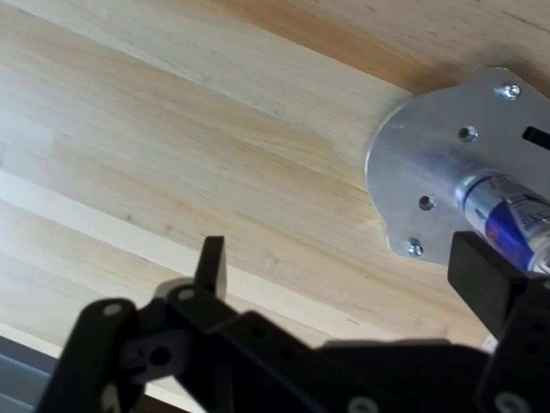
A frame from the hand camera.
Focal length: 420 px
Prompt: does the camera sit more than 10 cm from the can near <510, 220>
Response: yes

Prompt: does the camera sit more than 90 cm from the plate near <421, 129>
Response: no

Prompt: does the camera sit more than 57 cm from the point at <76, 31>
Response: no

Prompt: does the camera sit more than 20 cm from the point at <87, 133>
Response: yes

